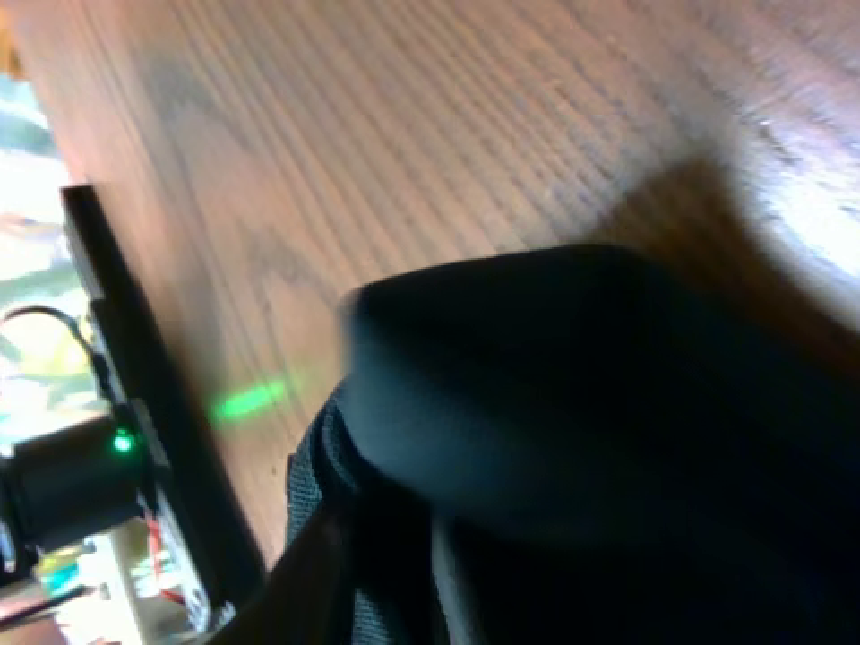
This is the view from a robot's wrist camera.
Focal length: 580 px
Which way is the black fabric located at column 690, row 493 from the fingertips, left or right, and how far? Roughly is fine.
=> 3 centimetres to the right
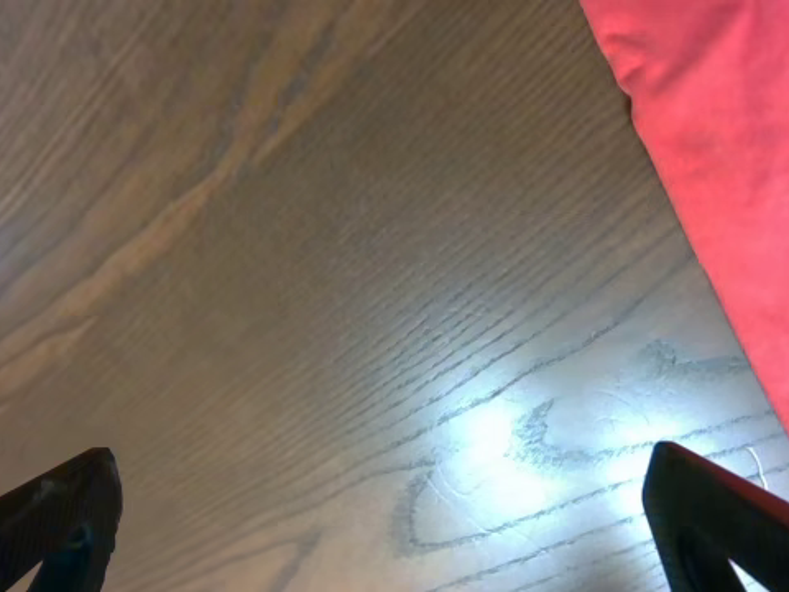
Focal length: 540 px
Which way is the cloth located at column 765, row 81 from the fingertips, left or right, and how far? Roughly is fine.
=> 15 centimetres to the right
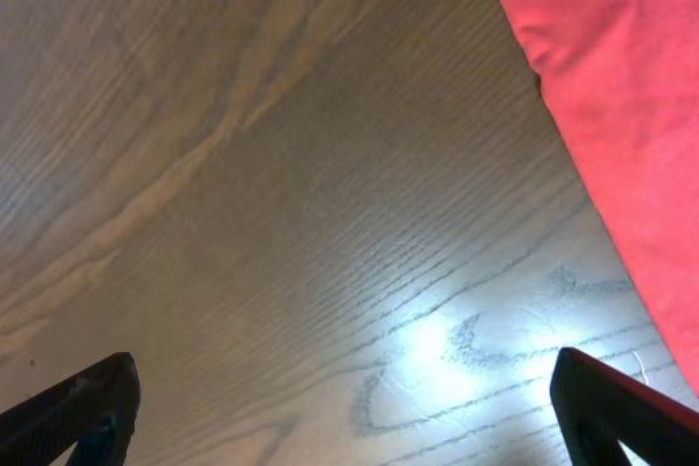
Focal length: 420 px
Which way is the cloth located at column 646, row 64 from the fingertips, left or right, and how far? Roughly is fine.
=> 15 centimetres to the right
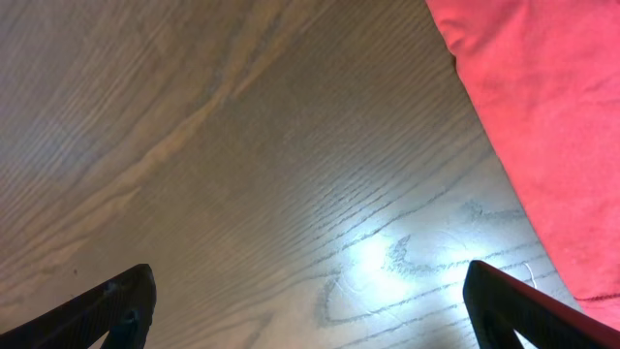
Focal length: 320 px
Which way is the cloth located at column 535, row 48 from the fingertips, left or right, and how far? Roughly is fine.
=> 15 centimetres to the right
